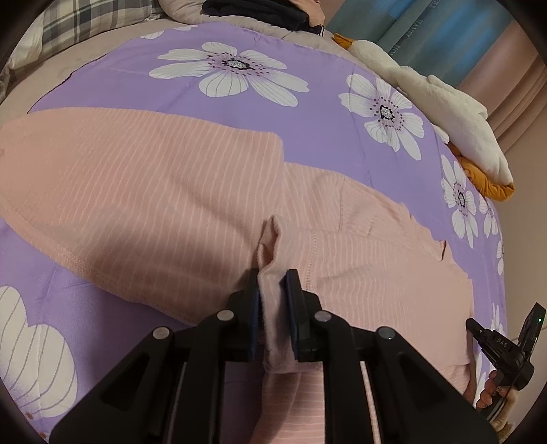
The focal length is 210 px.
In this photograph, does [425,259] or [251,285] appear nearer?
[251,285]

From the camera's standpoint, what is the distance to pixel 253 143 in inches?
5.61

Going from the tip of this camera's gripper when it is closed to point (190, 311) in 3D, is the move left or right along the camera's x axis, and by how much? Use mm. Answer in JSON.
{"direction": "left", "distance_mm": 43}

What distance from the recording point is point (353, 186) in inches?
7.73

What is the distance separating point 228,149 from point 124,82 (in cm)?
17.5

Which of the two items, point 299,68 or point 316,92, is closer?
point 316,92

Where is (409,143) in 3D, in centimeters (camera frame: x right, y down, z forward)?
(28.5, -16.9, 35.3)

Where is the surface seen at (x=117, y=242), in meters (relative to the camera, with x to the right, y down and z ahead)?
(-0.082, 0.010, 0.088)

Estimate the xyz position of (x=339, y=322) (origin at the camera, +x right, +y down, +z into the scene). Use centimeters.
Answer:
(2.5, 3.8, 7.2)

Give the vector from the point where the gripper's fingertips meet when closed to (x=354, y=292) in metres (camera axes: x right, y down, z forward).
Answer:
(0.057, 0.014, 0.005)

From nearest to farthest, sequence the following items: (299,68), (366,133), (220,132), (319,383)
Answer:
(319,383)
(220,132)
(366,133)
(299,68)

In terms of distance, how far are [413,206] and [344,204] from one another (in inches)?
6.25

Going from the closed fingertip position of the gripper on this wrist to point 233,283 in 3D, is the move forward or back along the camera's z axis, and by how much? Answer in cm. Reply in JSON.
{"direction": "back", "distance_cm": 2.2}

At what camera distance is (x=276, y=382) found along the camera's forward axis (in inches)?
3.47

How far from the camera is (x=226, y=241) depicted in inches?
4.53

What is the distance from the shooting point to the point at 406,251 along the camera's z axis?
187mm

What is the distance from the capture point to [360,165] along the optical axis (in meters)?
0.239

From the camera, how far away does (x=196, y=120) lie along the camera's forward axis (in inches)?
5.62

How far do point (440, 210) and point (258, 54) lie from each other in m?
0.467

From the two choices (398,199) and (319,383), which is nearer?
(319,383)

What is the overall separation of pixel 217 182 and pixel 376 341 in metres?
0.119

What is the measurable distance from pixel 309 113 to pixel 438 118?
1.762 ft

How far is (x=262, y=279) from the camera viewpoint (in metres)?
0.104

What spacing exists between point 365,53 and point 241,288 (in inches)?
32.85

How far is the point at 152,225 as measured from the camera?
10.2 centimetres

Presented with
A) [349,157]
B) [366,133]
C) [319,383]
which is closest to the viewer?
[319,383]

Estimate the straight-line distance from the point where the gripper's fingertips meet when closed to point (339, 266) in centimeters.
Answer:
4.8
